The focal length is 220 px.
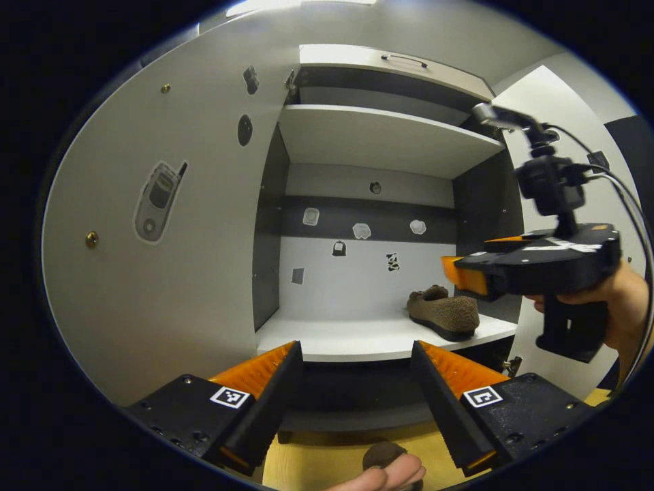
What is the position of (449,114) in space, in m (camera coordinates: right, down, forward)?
(0.328, -0.430, 0.441)

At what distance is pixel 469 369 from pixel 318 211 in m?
0.525

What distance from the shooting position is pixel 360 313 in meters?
0.546

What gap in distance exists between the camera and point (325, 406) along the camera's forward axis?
1.155 feet

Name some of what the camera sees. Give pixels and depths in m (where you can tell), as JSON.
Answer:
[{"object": "brown fuzzy shoe", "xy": [445, 312], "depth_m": 0.305}, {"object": "floor", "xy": [330, 457]}, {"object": "cable", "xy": [633, 206]}]

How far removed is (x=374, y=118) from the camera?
344mm

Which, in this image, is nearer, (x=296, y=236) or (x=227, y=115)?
(x=227, y=115)

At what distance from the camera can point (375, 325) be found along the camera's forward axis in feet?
1.392

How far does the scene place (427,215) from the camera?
568mm

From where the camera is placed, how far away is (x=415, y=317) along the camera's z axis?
0.412 m

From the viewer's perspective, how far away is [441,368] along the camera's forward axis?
94mm

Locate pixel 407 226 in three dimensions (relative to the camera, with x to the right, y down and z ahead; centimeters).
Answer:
(21.8, -5.9, 56.6)

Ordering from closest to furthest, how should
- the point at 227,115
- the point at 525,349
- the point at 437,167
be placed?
1. the point at 227,115
2. the point at 525,349
3. the point at 437,167

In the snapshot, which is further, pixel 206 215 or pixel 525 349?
pixel 525 349

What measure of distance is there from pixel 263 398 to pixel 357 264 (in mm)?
499

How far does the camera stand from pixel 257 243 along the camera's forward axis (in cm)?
36.6

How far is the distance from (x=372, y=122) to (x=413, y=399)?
68.6 centimetres

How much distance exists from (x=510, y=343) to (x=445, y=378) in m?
0.388
